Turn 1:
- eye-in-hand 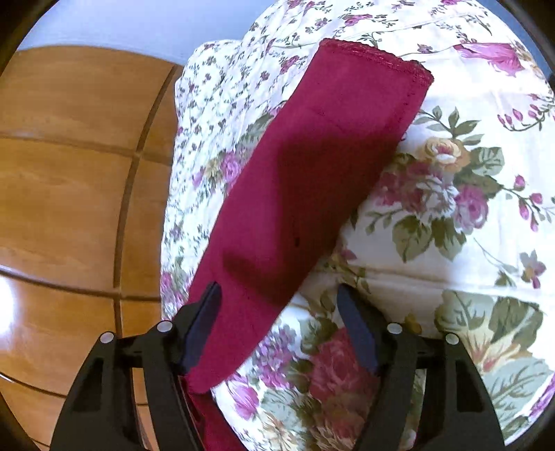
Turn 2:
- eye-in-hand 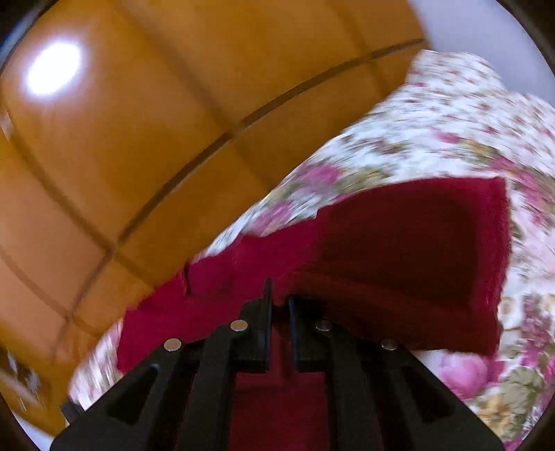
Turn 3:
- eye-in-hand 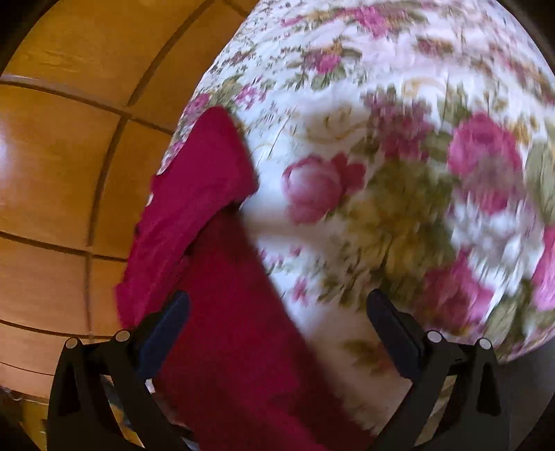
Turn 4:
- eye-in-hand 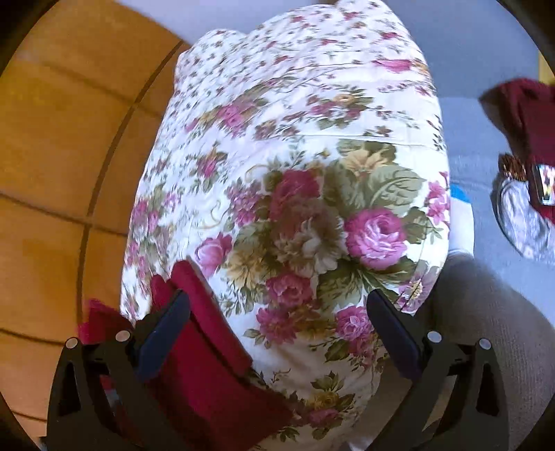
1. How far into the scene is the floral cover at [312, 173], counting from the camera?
The depth is 20 cm.
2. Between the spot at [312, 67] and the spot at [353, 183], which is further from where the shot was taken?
I'd go with the spot at [312, 67].
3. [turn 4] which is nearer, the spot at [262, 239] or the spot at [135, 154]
That would be the spot at [262, 239].
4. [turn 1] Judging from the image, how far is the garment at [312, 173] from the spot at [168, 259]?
It's about 43 cm.
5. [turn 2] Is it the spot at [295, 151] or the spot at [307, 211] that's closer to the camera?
It's the spot at [307, 211].
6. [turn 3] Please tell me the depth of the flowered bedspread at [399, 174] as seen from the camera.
It's about 11 cm away.
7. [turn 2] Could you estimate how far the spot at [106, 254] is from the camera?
39 cm from the camera.
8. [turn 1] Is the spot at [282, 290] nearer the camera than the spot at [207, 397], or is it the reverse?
The spot at [282, 290] is closer.
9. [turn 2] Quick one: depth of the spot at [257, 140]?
About 40 cm.
